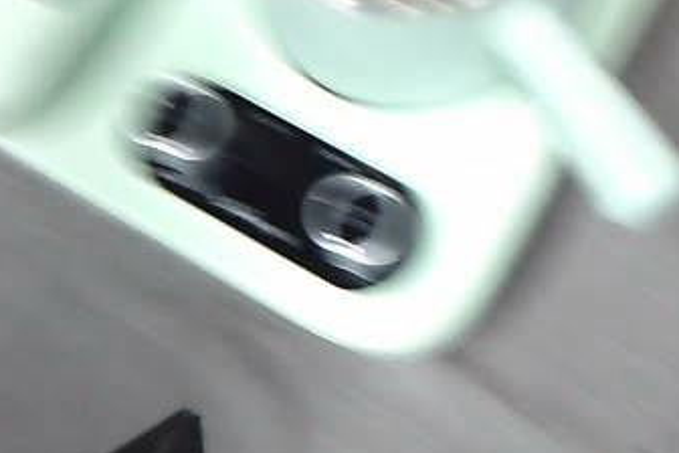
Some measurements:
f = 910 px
1. What is the two-direction offset between the gripper axis and the steamer near 395,21? Write numbers in words.
Left by two centimetres / up by two centimetres
2. how much further forward from fingertips to the steamer near 395,21
Write numbers in words.
Twenty-one centimetres
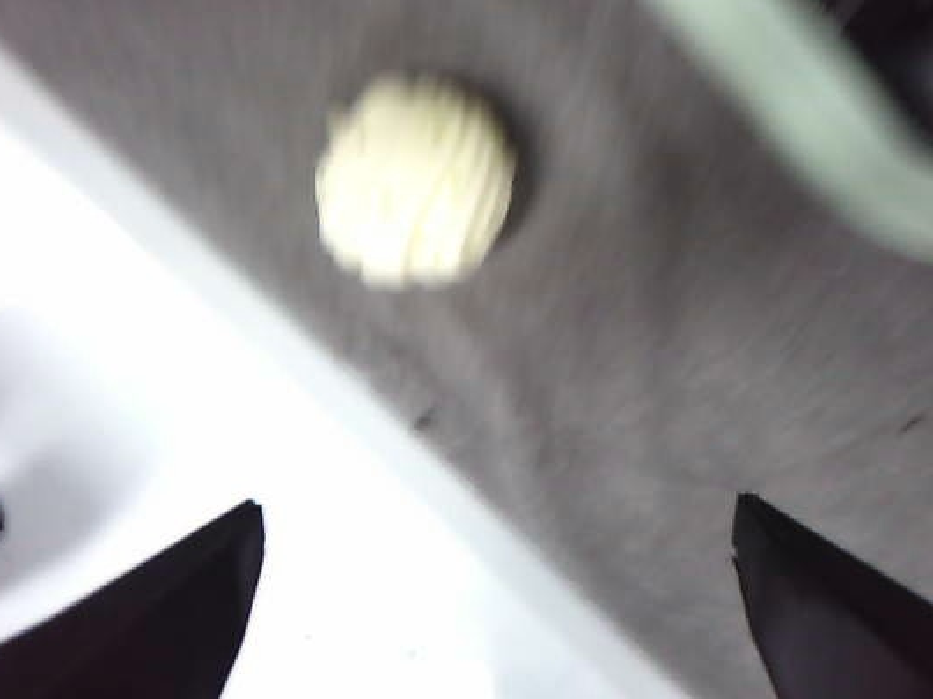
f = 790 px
3. What is the two-direction offset between the gripper axis and the ridged bun? Write numbers in words.
Left by two centimetres / up by three centimetres
4. how much further forward from fingertips to the ridged bun
Write numbers in words.
Eleven centimetres
